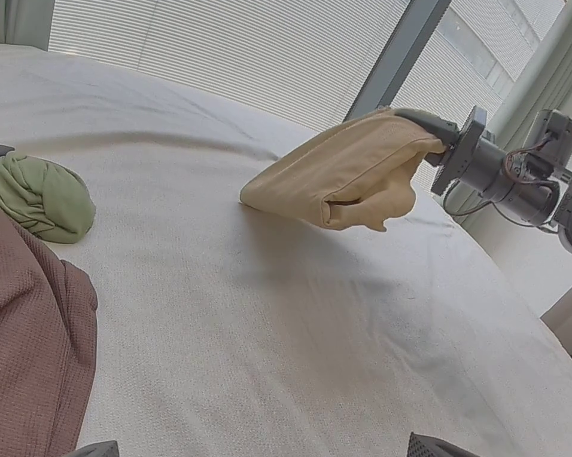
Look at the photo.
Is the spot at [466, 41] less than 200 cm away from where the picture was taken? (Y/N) Y.
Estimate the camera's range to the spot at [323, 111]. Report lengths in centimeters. Roughly 147.5 cm from the viewpoint.
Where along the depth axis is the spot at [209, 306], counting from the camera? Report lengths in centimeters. Close to 28.2 cm.
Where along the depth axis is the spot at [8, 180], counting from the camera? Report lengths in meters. Maybe 0.231 m.
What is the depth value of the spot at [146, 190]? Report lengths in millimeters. It's about 387 mm away.
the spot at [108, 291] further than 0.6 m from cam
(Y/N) N.
